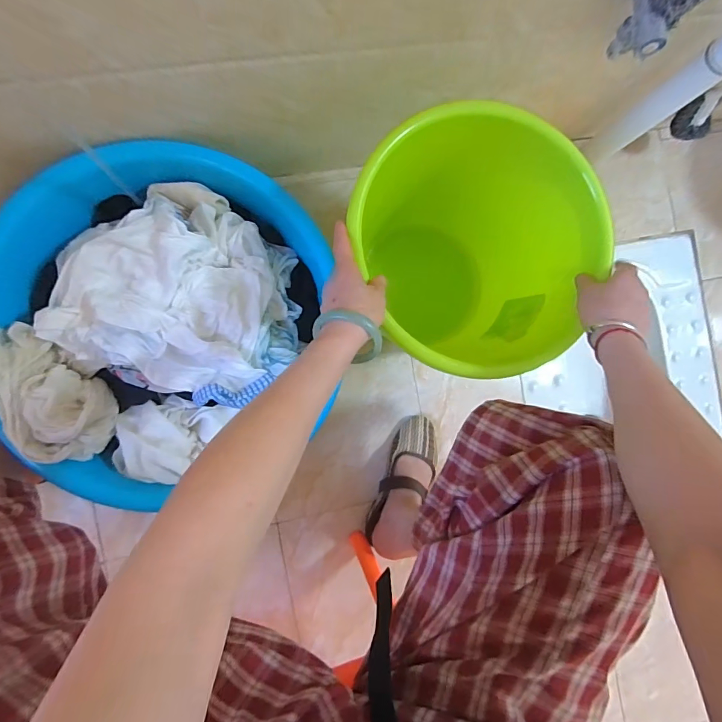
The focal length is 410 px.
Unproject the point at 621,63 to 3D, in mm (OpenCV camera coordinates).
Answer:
(373, -425, 587)

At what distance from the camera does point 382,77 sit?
1.708 ft

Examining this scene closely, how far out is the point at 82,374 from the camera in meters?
0.578

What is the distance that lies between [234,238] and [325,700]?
0.559 meters

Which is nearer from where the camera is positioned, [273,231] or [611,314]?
[611,314]

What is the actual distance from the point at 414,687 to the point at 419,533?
0.208m

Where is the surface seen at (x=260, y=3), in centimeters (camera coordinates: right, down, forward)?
(-9.6, -34.0, 39.0)

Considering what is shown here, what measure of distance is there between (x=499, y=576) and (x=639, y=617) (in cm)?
11.5

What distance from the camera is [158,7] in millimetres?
374

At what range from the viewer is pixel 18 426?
520mm

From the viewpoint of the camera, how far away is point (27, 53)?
402mm

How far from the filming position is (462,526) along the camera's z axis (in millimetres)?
461

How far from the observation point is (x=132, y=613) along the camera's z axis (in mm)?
197

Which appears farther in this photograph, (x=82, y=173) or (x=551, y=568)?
(x=82, y=173)

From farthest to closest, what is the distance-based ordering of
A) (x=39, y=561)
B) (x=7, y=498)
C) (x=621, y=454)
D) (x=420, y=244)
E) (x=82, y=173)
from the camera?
1. (x=420, y=244)
2. (x=82, y=173)
3. (x=7, y=498)
4. (x=39, y=561)
5. (x=621, y=454)

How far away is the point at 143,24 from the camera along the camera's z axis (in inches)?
15.45

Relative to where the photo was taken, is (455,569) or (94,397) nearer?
(455,569)

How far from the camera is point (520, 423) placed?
522 millimetres

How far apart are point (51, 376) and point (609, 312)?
0.674m

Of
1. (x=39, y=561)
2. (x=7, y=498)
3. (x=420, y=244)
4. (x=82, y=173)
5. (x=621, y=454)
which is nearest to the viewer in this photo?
(x=621, y=454)

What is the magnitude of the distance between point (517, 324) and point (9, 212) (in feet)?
2.291

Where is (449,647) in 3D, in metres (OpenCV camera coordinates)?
(0.087, 0.282, 0.403)

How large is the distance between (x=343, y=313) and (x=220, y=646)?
258 millimetres
